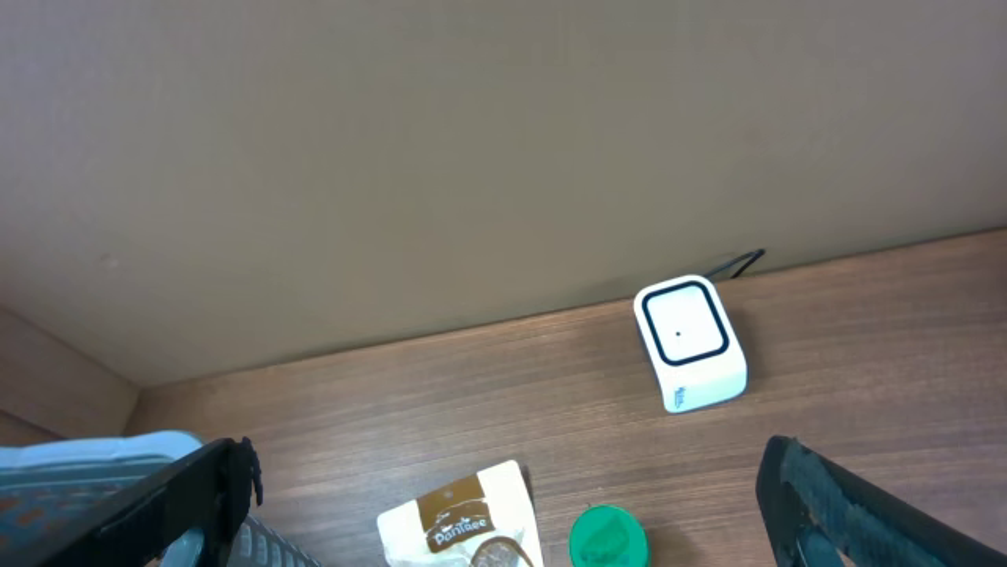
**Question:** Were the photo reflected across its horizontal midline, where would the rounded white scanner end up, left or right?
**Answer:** right

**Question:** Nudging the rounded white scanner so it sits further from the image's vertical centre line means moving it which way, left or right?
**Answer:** right

